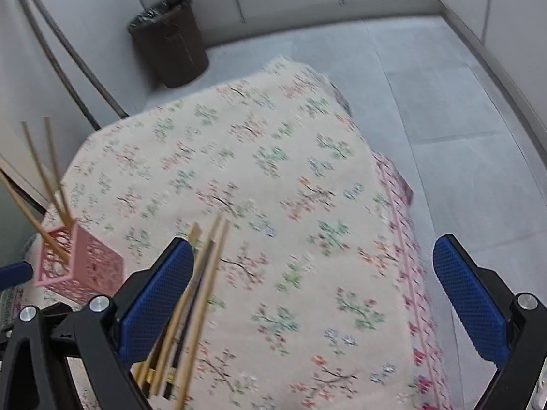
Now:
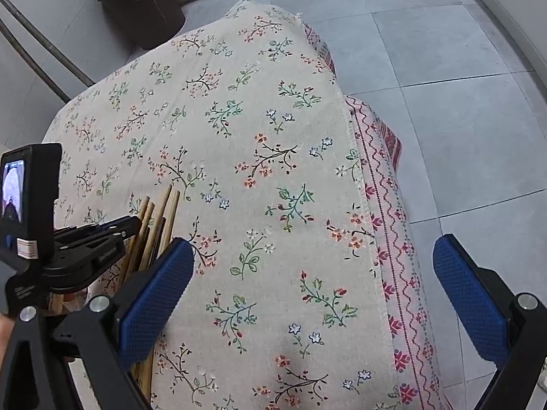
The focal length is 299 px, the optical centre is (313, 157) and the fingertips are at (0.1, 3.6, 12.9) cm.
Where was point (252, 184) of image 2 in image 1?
[296, 218]
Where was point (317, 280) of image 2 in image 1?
[351, 294]
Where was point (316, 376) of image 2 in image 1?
[348, 372]
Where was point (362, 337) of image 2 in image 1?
[388, 337]
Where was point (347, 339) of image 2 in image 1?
[375, 339]
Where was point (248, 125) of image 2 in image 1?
[293, 169]
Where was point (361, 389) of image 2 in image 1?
[386, 382]
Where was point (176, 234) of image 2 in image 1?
[224, 255]
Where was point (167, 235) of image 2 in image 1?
[215, 256]
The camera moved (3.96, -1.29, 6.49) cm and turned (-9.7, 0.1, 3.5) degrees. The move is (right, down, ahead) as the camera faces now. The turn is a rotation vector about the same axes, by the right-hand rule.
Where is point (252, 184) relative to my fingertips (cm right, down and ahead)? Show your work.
In image 1: (296, 218)
Lens distortion: small
With the camera's turn undone = (296, 218) rotated by (9.7, -0.1, -3.5) degrees = (298, 168)
Parallax in x = 298 − 252 = 46 px
Pixels from centre = 298 − 313 = -15 px
Depth = (focal length × move right − pixels from centre × move ahead) / parallax = (299 × 3.96 − (-15) × 6.49) / 46 = (1184.04 − (-97.35)) / 46 = 1281.39 / 46 = 27.9 cm
Right of the camera ≈ -5.8 cm
Down from the camera ≈ 2.6 cm
Offset = (right, down, depth) − fingertips = (-5.8, 2.6, 27.9) − (0.1, 3.6, 12.9) = (-5.9, -1.0, 15.0) cm
Is that point where the fingertips would close? no
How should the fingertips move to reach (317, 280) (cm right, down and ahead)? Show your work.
In image 1: (351, 294)
Lens distortion: too large to triangulate
Depth by eye ≈ 21.7 cm
Right of the camera ≈ 0.3 cm
Down from the camera ≈ 9.5 cm
Offset = (right, down, depth) − fingertips = (0.3, 9.5, 21.7) − (0.1, 3.6, 12.9) = (0.2, 5.9, 8.8) cm
Is that point where the fingertips would close? no
